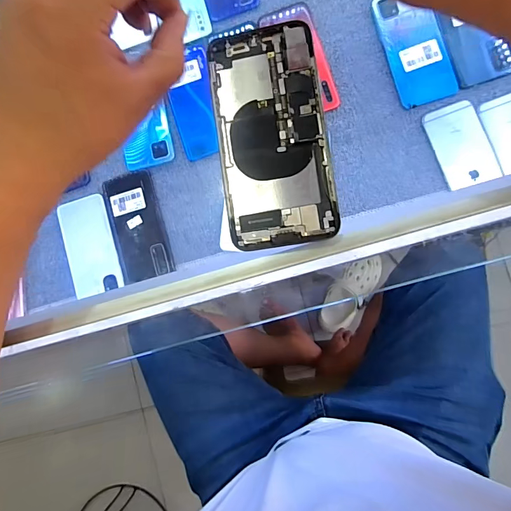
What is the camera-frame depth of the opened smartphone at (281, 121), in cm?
24.1
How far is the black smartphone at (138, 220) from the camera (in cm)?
52.9
